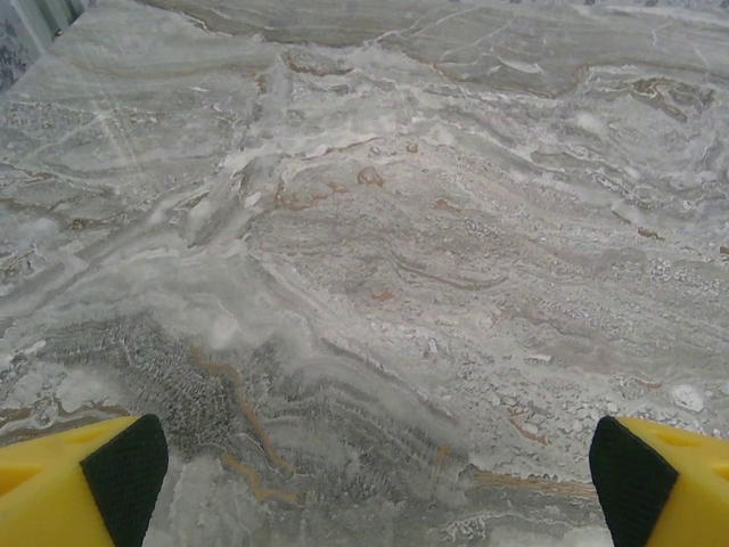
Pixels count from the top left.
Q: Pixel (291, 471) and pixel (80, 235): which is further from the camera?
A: pixel (80, 235)
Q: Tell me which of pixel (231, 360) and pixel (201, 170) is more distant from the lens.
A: pixel (201, 170)
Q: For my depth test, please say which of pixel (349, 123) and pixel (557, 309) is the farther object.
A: pixel (349, 123)
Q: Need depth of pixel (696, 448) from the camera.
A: 7.4 cm
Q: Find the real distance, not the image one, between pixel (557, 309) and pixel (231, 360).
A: 13.4 cm
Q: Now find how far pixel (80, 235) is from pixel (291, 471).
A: 15.3 cm
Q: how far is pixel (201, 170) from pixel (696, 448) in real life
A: 23.5 cm
